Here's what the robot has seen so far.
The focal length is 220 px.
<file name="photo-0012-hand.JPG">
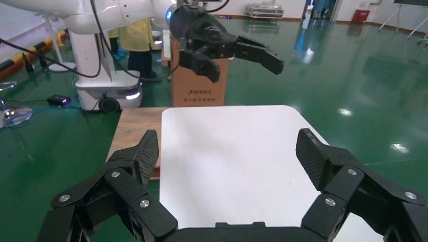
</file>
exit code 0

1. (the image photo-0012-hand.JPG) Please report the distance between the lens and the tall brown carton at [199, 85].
1.87 meters
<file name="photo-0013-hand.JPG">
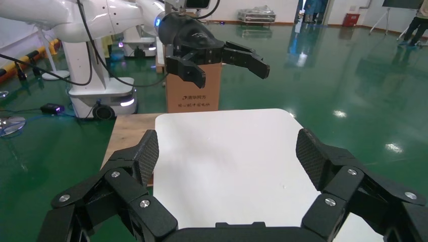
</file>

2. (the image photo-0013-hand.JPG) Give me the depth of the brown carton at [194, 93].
1.88 meters
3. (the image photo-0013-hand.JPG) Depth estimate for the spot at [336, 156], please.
0.11 meters
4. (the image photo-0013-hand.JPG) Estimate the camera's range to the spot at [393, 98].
3.11 meters
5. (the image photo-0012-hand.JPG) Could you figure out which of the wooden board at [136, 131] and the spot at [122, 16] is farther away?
the wooden board at [136, 131]
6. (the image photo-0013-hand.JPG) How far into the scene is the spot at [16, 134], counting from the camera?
2.33 meters
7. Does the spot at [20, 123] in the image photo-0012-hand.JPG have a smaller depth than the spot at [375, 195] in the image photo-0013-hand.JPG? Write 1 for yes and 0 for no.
0
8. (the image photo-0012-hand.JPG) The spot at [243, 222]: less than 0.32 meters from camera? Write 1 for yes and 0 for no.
0
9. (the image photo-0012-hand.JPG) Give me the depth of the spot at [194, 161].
0.69 meters
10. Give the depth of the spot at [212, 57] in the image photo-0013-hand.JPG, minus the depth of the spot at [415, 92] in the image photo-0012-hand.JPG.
-2.80 meters
